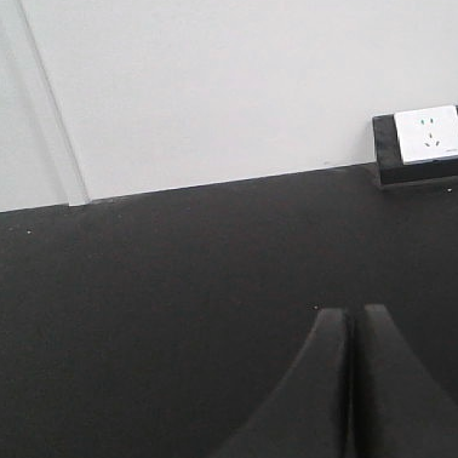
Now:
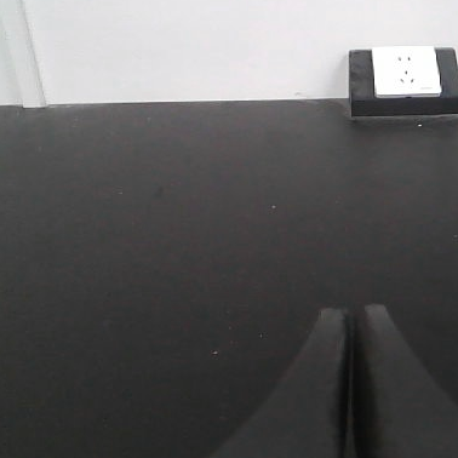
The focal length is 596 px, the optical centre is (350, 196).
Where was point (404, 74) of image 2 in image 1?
[428, 137]
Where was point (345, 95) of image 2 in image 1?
[372, 159]
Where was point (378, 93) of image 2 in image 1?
[405, 160]
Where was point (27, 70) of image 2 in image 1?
[69, 171]
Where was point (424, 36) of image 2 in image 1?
[444, 95]
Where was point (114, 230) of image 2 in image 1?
[166, 348]
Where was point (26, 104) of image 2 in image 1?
[71, 203]
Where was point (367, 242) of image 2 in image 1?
[409, 343]
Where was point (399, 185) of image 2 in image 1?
[434, 268]
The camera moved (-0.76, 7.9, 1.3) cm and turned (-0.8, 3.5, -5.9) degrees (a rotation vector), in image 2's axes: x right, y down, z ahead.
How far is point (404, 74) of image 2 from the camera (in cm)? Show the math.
Match in image 1: (428, 137)
Lens distortion: small
Corrected for the turn = (428, 137) rotated by (0.8, -3.5, 5.9) degrees = (397, 135)
Parallax in y = 135 - 74 = 61 px
Pixels from centre = 135 - 196 = -61 px
Depth = (focal length × move down - pixels from centre × move ahead) / parallax = (596 × 7.9 - (-61) × 1.3) / 61 = (4708.4 - (-79.3)) / 61 = 4787.7 / 61 = 78.5 cm
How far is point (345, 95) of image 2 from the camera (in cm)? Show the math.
Match in image 1: (372, 159)
Lens distortion: small
Corrected for the turn = (372, 159) rotated by (0.8, -3.5, 5.9) degrees = (340, 151)
Parallax in y = 151 - 95 = 56 px
Pixels from centre = 151 - 196 = -45 px
Depth = (focal length × move down - pixels from centre × move ahead) / parallax = (596 × 7.9 - (-45) × 1.3) / 56 = (4708.4 - (-58.5)) / 56 = 4766.9 / 56 = 85.1 cm
